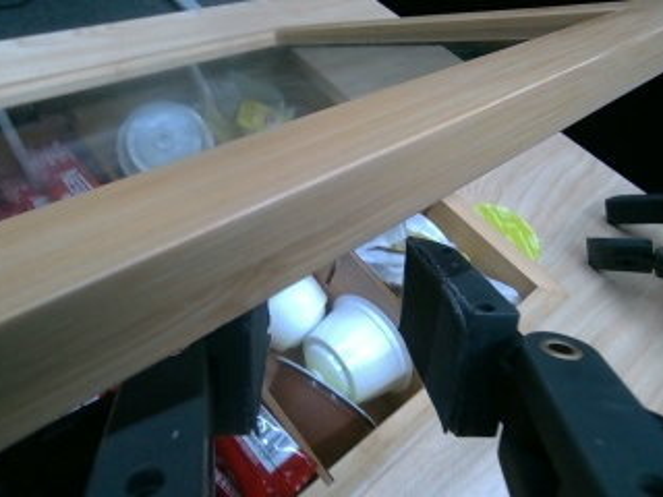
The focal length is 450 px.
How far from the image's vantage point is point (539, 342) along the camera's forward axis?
0.073 meters

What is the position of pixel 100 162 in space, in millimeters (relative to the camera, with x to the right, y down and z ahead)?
(-107, -40, 198)

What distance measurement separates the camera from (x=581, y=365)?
68mm

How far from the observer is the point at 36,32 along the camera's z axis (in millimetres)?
1388

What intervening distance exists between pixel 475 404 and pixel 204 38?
428 mm

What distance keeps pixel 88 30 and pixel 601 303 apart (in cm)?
47.2

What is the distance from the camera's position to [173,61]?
0.845ft

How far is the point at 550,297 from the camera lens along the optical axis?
0.719 ft

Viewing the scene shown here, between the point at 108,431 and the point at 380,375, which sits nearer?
the point at 108,431

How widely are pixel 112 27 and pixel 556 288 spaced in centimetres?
41.2

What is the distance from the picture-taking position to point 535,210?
0.378 metres

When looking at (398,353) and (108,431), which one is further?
(398,353)

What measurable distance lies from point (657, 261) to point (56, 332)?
0.363 metres

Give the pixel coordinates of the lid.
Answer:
(195, 220)

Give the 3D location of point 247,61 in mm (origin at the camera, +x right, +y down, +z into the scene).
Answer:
(-53, -119, 279)

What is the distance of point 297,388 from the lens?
0.181 meters

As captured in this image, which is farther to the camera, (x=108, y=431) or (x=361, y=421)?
(x=361, y=421)

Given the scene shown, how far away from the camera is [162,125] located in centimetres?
22.1
